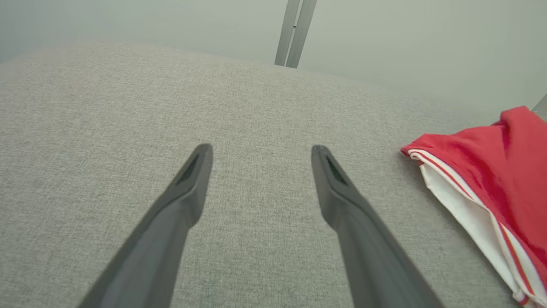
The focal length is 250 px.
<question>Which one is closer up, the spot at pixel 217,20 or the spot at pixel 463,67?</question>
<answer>spot at pixel 217,20</answer>
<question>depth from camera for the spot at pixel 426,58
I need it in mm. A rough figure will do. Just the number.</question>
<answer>795</answer>
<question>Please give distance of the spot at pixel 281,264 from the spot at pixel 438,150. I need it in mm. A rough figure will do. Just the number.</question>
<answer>197</answer>
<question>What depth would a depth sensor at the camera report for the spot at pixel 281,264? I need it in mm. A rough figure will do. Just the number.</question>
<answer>176</answer>
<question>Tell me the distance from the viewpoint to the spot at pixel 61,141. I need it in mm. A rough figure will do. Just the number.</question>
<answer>204</answer>
